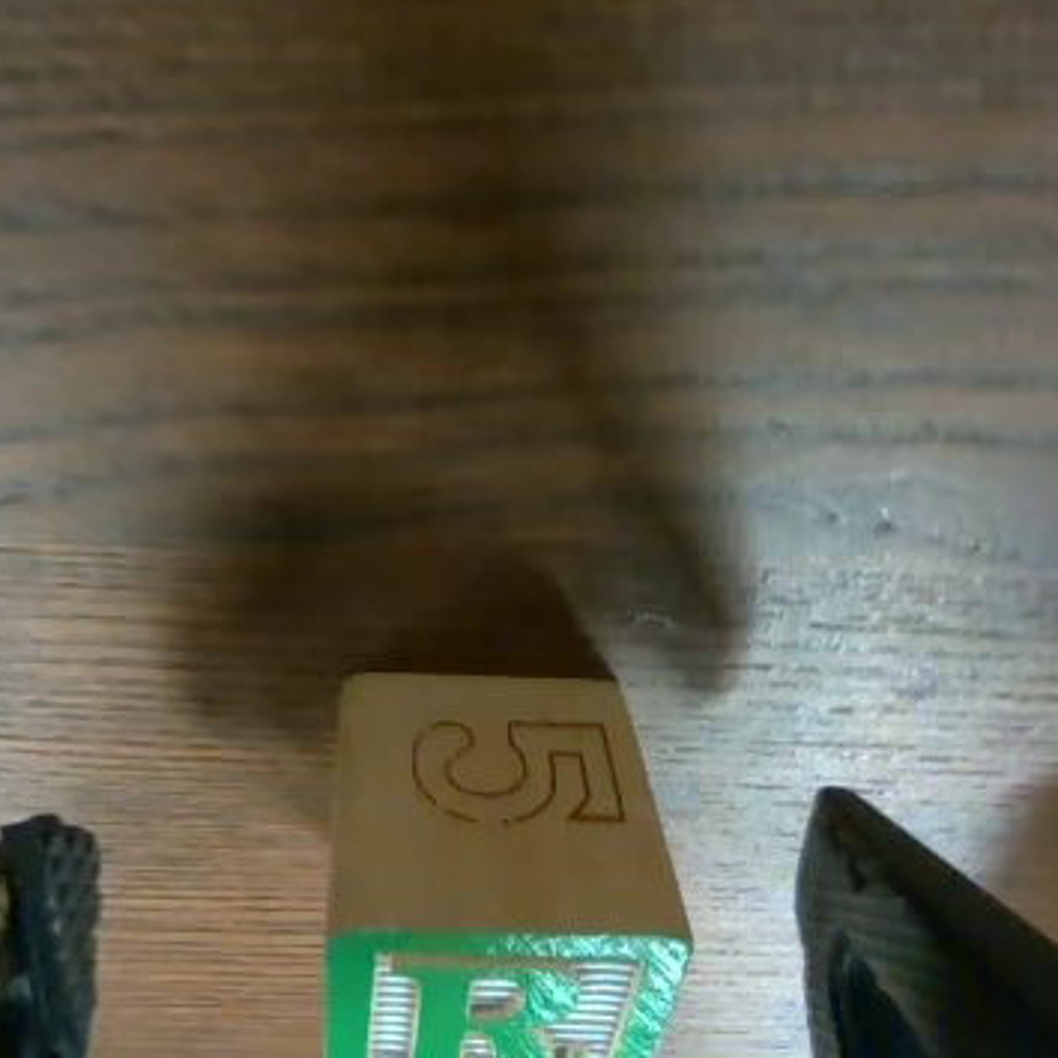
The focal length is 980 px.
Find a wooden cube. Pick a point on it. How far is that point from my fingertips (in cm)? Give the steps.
Where the fingertips would meet: pixel (403, 866), depth ≈ 9.5 cm
Wooden cube: pixel (509, 936), depth ≈ 7.8 cm
Ahead = object depth − fingertip depth = 7.8 − 9.5 = -1.7 cm
Right of the fingertips ≈ 0.9 cm
Down from the fingertips ≈ 0.0 cm
Straight-line distance = √(ahead² + right² + down²) = √((-1.7)² + 0.9² + 0.0²) = 1.9 cm
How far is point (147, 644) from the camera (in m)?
0.101
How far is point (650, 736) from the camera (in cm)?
10.9
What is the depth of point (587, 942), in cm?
7.8
